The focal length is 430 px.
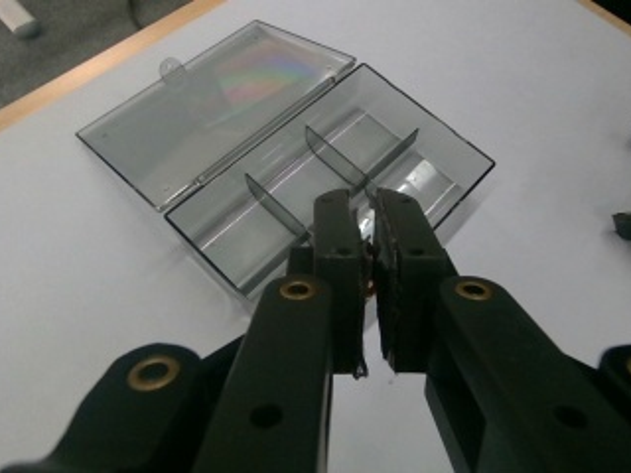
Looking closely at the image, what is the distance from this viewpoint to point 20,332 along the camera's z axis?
273 millimetres

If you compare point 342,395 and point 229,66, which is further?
point 229,66

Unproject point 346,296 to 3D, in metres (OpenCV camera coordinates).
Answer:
(0.006, 0.012, 0.085)

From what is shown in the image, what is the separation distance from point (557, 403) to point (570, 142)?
0.369 meters

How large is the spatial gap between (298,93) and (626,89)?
0.303 m

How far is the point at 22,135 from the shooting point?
0.333m

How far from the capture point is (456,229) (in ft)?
1.032

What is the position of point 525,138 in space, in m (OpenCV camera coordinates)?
(0.177, -0.082, 0.352)

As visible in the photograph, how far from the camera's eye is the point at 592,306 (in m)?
0.296

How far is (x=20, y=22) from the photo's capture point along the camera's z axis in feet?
4.047

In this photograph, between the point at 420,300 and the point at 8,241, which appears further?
the point at 8,241

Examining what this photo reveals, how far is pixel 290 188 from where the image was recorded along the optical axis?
32.2cm

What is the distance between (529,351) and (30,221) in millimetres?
335

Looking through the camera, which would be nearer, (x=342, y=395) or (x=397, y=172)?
(x=342, y=395)

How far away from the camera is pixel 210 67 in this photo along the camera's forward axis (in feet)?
1.206

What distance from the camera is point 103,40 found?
1.278 meters

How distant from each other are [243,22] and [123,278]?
256mm
